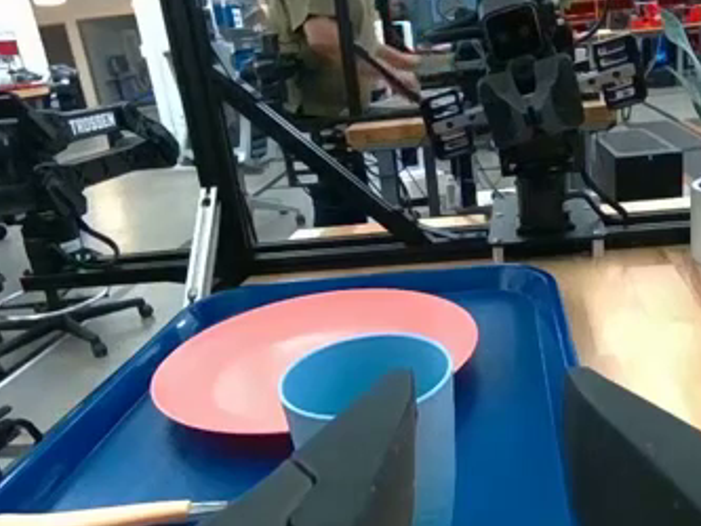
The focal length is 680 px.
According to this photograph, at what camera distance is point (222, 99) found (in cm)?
82.5

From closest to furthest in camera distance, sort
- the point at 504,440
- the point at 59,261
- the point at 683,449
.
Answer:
the point at 683,449
the point at 504,440
the point at 59,261

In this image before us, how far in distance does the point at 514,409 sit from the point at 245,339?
26.7 cm

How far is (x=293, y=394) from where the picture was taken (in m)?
0.318

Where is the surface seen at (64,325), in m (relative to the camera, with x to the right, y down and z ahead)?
(-1.317, 0.294, 3.353)

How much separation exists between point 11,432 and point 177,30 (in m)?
0.481

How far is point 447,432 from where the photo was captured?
0.304 meters

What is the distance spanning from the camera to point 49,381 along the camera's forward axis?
2.974m

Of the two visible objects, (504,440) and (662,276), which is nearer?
(504,440)

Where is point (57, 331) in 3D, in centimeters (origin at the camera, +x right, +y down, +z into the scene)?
(-137.4, 33.1, 342.6)

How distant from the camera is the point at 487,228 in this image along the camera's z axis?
0.829 m

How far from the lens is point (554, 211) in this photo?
2.404ft

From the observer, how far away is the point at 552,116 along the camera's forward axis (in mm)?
530

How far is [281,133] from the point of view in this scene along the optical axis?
0.836 metres

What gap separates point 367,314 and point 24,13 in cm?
535.3

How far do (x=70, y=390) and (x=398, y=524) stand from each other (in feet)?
9.912

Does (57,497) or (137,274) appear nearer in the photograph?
(57,497)

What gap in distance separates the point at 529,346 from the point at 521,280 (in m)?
0.117

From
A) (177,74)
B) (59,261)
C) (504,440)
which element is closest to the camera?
(504,440)

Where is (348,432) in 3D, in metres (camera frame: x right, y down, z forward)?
(0.000, 0.020, 0.080)

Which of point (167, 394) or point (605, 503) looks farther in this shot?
point (167, 394)

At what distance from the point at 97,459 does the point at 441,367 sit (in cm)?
28.6

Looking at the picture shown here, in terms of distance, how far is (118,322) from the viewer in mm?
3473
